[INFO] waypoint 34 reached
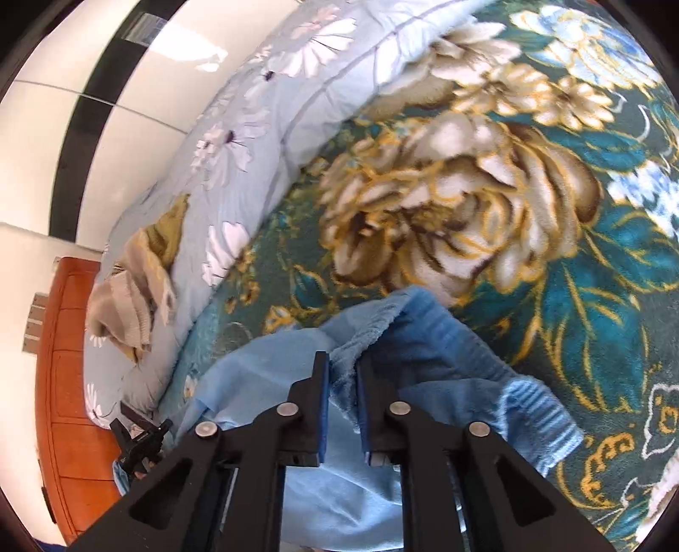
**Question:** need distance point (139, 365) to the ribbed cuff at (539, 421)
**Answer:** Approx. 86.0 cm.

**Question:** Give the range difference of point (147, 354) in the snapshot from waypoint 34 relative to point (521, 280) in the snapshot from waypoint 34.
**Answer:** Approx. 40.8 cm.

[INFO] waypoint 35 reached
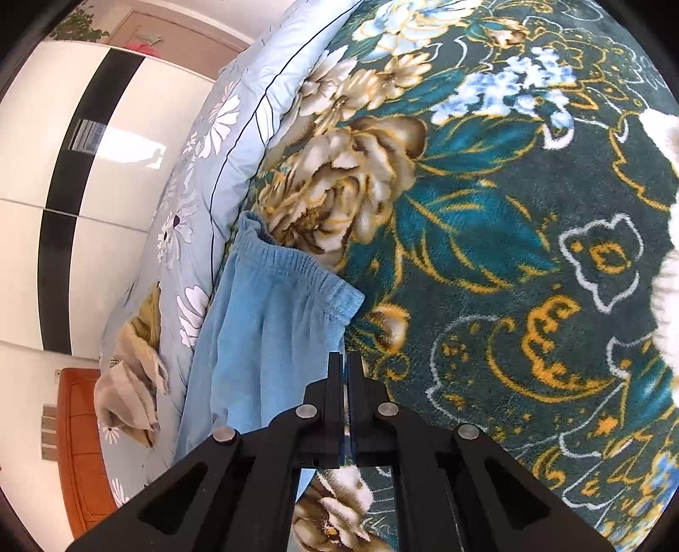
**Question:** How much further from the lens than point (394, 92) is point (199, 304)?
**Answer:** Approx. 18.3 cm.

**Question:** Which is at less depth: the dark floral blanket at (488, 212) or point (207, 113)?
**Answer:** The dark floral blanket at (488, 212).

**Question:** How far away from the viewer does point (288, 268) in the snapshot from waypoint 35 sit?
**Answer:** Approx. 21.3 cm.

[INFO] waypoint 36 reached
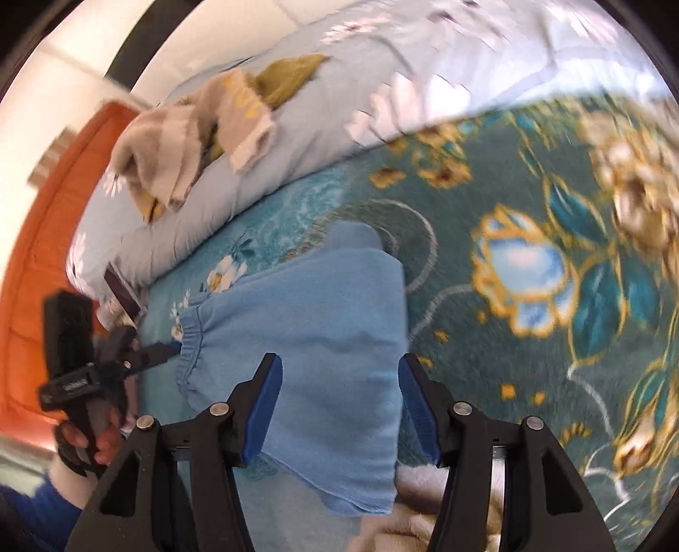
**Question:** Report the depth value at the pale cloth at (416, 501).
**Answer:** Approx. 11.5 cm.

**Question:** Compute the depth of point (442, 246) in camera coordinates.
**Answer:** Approx. 16.3 cm.

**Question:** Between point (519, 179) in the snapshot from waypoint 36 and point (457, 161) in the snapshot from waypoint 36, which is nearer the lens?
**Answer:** Point (519, 179) in the snapshot from waypoint 36.

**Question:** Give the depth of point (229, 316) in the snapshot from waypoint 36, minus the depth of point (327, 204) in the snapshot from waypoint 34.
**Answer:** -5.4 cm.

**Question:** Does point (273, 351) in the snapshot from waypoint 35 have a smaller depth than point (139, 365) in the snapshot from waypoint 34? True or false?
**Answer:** True.

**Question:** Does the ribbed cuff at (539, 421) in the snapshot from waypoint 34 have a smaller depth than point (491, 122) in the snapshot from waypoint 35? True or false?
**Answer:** True.

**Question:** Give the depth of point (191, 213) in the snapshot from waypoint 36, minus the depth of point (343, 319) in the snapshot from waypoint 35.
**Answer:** 18.3 cm.

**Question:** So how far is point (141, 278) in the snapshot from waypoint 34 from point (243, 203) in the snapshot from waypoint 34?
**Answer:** Approx. 48.4 cm.

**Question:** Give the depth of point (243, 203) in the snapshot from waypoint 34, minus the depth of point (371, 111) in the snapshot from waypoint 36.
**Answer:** 9.3 cm.

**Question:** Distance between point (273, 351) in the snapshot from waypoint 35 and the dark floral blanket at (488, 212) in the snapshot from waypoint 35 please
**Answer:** Approx. 19.1 cm.

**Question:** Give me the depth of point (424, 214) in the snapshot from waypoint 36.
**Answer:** Approx. 17.8 cm.

